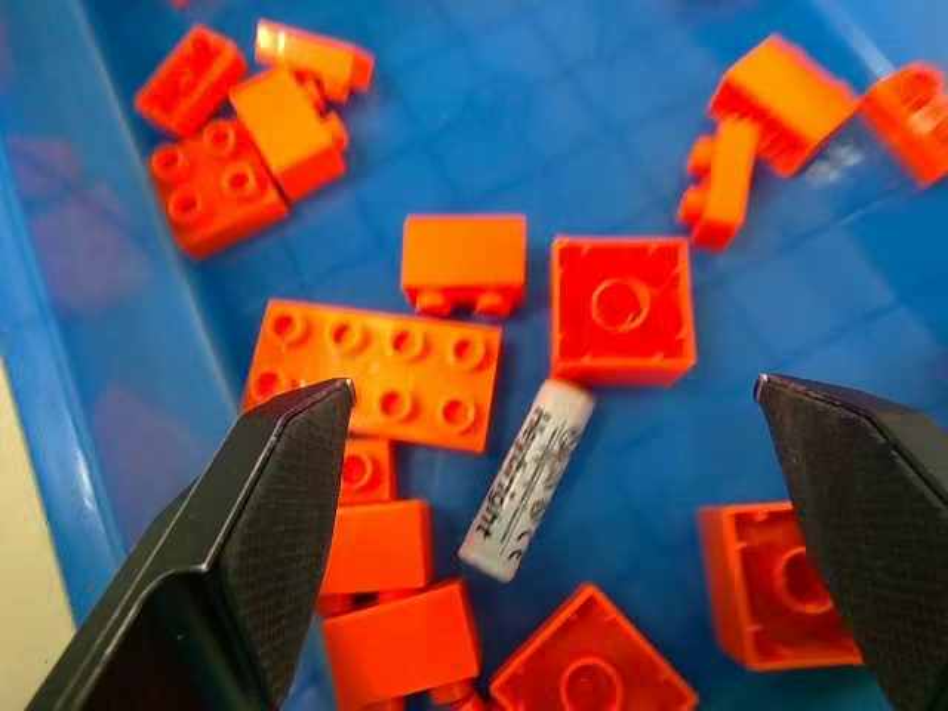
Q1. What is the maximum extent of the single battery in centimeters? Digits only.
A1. 4.7

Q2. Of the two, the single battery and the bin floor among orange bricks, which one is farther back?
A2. bin floor among orange bricks

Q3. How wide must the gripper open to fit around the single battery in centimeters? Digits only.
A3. 1.3

